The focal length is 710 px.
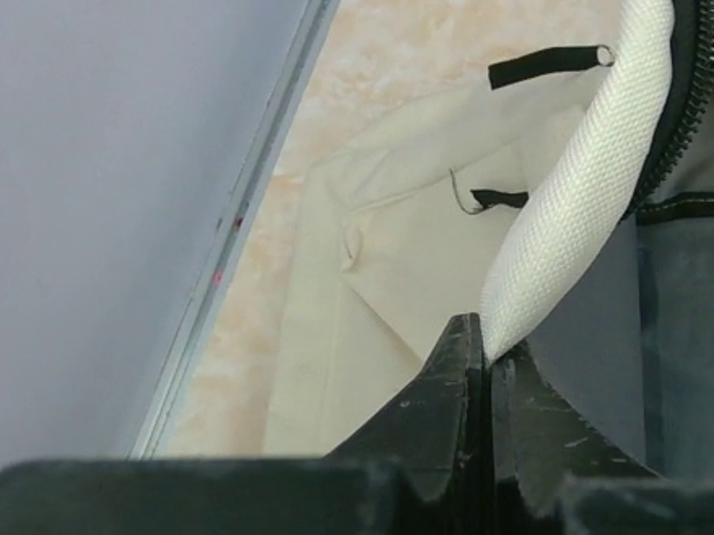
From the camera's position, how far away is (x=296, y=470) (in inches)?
1.39

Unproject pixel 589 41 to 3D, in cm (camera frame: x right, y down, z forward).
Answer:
(14.7, -14.3, 42.3)

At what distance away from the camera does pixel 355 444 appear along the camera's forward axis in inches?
3.35

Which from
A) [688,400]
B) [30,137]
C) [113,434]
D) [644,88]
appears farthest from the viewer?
[113,434]

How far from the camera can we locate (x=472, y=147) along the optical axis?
41.8 centimetres

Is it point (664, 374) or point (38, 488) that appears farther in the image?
point (664, 374)

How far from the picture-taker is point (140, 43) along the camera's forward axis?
17.67 inches

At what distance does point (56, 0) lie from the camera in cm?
39.6

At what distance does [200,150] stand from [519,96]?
225mm

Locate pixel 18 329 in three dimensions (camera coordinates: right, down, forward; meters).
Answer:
(-0.180, 0.033, 0.420)

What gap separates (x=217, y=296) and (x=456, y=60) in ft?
0.711

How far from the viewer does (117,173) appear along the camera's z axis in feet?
1.490

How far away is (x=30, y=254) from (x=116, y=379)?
10.8 cm

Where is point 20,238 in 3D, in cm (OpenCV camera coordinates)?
(-17.4, -1.6, 40.8)

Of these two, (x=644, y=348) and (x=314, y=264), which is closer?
(x=644, y=348)

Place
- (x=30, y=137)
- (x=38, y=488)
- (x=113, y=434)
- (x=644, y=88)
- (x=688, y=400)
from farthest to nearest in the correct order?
(x=113, y=434)
(x=30, y=137)
(x=688, y=400)
(x=644, y=88)
(x=38, y=488)

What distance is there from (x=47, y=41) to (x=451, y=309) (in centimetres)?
25.6

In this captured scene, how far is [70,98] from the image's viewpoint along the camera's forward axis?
1.366 ft

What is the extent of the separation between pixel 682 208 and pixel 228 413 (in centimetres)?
28.2

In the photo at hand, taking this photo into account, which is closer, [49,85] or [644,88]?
[644,88]

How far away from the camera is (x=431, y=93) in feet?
1.479

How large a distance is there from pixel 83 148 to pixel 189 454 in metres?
0.186

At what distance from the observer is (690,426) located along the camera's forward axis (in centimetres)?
29.8
